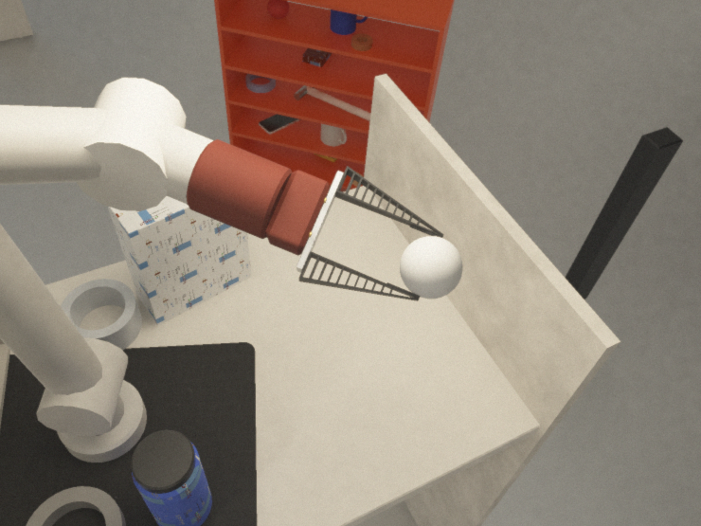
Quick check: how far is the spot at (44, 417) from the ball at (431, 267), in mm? roughly 490 millimeters
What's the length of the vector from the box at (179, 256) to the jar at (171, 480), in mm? roughly 327 millimeters
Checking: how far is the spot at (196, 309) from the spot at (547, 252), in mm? roughly 1501 millimeters
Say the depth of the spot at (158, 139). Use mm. roughly 543 millimeters
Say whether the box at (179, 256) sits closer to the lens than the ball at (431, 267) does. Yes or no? no
